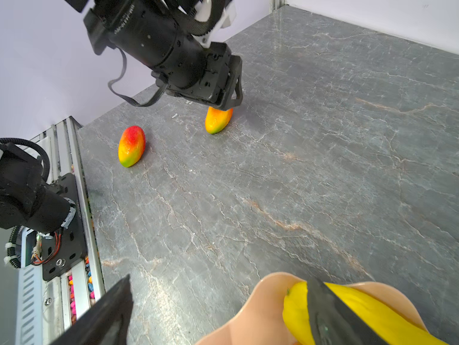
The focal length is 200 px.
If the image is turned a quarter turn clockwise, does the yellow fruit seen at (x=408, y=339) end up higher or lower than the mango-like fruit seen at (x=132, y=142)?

lower

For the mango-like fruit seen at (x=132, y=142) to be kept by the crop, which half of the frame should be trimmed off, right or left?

right

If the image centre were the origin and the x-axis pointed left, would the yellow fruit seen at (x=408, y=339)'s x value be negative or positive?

negative

